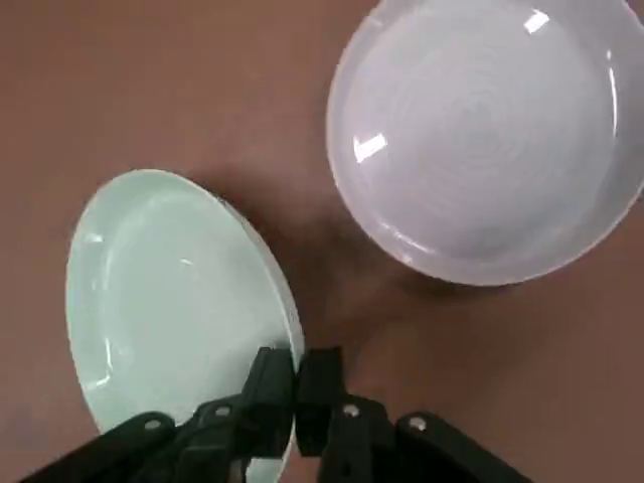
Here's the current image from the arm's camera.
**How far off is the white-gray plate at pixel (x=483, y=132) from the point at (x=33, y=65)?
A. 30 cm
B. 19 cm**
A. 30 cm

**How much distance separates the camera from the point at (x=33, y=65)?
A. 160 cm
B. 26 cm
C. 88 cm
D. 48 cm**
B. 26 cm

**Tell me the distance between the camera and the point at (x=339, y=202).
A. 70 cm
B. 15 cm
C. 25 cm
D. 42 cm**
C. 25 cm

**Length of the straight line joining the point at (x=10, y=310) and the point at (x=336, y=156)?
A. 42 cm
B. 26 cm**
B. 26 cm

